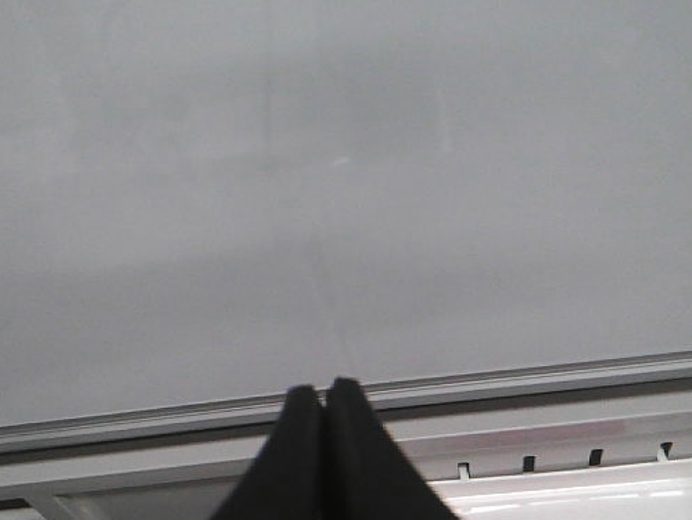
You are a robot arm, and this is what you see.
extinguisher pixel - No extinguisher visible.
the surface at (598, 484) camera distance - 43.4cm.
farther one between the surface at (434, 266) and the surface at (372, 433) - The surface at (434, 266).
